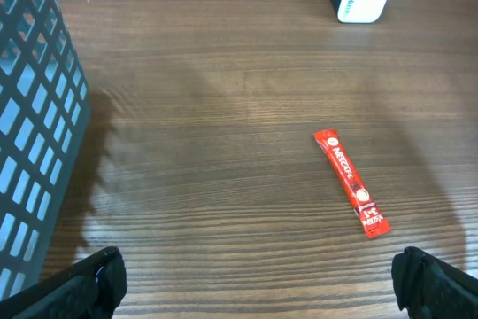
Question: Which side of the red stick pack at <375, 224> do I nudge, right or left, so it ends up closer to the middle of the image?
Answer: Right.

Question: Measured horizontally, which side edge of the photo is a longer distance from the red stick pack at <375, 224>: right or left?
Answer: Left.

